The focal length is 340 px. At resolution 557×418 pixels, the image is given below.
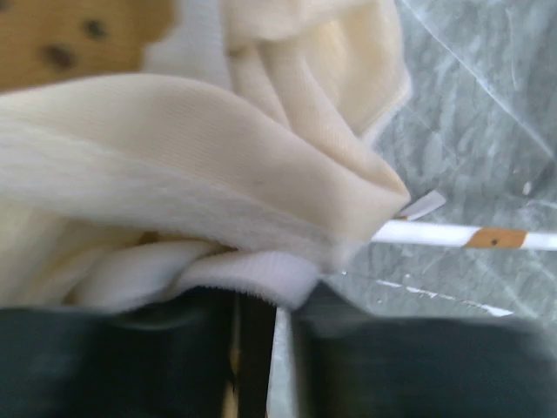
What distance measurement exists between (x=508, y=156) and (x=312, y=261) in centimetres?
18.5

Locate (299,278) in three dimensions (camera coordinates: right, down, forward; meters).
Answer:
(0.006, 0.018, 0.092)

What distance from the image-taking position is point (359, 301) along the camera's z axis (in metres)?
0.22

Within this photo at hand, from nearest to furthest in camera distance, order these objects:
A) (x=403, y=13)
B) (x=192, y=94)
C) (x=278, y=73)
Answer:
(x=192, y=94) → (x=278, y=73) → (x=403, y=13)

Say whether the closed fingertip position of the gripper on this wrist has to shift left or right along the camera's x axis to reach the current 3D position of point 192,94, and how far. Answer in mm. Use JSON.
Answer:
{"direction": "left", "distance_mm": 17}

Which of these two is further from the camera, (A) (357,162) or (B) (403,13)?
(B) (403,13)

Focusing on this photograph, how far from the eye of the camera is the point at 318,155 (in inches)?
3.95

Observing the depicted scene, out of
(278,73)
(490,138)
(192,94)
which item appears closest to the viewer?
(192,94)

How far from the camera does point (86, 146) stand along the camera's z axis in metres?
0.09

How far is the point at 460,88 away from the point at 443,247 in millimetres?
99

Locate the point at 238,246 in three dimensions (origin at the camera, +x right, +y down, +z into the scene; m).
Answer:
(-0.011, 0.010, 0.096)

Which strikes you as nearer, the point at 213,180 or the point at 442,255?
the point at 213,180

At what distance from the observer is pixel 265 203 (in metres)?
0.10

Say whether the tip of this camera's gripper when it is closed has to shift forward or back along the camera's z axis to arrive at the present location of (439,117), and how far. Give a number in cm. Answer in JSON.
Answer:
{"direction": "forward", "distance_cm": 5.2}

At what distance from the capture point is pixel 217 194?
0.09m

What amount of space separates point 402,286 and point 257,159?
6.59 inches

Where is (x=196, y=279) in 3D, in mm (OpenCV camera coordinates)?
(-22, 18, 91)

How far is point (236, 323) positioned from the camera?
0.10 m

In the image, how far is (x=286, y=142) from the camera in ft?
0.32

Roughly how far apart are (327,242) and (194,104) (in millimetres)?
53

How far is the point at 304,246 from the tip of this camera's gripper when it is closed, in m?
0.06

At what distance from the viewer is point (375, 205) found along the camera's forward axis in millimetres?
105

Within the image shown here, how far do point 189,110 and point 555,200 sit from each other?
0.25m

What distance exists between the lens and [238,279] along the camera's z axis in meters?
0.09

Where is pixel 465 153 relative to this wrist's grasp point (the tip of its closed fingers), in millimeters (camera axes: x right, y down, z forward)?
(122, -53, 60)

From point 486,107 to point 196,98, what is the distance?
0.620ft

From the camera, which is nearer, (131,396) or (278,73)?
(131,396)
